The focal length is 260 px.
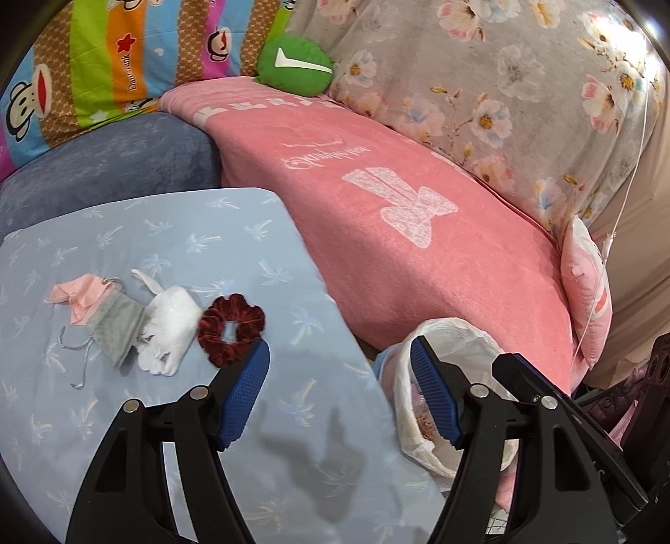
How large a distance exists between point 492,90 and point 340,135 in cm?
56.8

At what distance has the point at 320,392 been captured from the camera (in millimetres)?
256

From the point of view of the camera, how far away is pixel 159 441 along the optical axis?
61 millimetres

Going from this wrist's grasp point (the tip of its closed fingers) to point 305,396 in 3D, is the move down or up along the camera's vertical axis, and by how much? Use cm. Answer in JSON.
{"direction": "down", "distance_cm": 9.5}

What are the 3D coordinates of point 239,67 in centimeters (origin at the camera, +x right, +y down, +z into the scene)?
(-42.6, -86.6, 75.6)

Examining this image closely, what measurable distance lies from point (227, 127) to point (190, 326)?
0.52 m

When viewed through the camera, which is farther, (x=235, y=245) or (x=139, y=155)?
(x=139, y=155)

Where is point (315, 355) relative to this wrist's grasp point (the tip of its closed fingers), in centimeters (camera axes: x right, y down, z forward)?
(-2.9, 5.8, 15.3)

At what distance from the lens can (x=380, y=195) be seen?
19.00 inches

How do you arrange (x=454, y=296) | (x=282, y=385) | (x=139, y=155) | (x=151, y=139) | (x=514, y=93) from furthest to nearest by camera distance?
(x=514, y=93)
(x=151, y=139)
(x=139, y=155)
(x=454, y=296)
(x=282, y=385)

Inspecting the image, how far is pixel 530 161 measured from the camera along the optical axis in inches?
25.72

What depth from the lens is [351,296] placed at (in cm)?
48.1

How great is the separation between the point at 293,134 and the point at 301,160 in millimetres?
156

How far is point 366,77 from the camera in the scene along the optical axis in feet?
2.73

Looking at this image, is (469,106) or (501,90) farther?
(469,106)

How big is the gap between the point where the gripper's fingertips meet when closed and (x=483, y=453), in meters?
0.09

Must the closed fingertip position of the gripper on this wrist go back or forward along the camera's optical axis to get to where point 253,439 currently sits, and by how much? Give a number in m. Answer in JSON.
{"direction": "forward", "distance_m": 0.069}

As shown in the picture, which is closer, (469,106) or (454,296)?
(454,296)

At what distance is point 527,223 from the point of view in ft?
2.46

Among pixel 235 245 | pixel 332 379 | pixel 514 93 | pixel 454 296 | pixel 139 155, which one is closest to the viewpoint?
pixel 332 379

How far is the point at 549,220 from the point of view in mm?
720

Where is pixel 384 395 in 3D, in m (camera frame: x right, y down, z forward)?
(0.051, 0.144, 0.277)

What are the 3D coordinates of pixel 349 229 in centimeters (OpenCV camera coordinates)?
(1.4, -7.4, 43.1)

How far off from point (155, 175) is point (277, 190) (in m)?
0.34

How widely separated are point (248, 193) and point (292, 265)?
181mm

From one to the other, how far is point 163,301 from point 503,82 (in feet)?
3.44

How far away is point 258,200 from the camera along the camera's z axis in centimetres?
43.0
